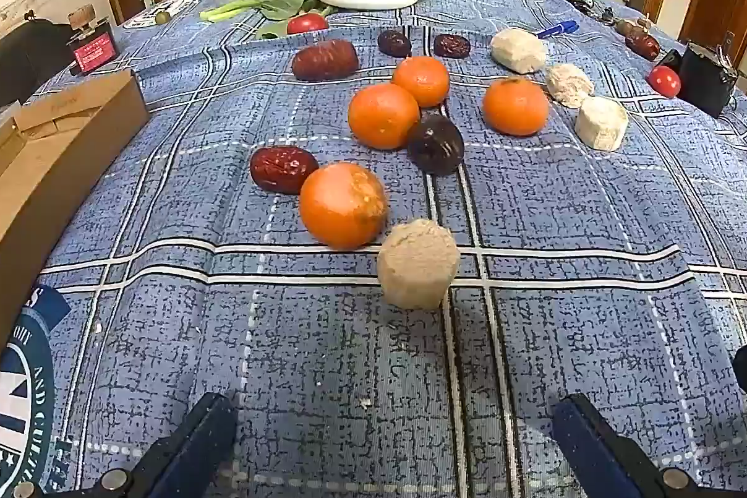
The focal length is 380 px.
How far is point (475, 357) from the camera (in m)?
0.122
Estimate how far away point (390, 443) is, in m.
0.107
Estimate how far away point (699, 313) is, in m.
0.119
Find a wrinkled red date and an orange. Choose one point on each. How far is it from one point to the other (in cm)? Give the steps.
Wrinkled red date: pixel (285, 168), depth ≈ 15.1 cm
Orange: pixel (343, 201), depth ≈ 12.8 cm
Offset in the image plane ≈ 3.6 cm
Depth offset = 15.1 - 12.8 = 2.3 cm
Straight-line distance = sqrt(offset in the image plane^2 + depth offset^2) = sqrt(3.6^2 + 2.3^2) = 4.3 cm
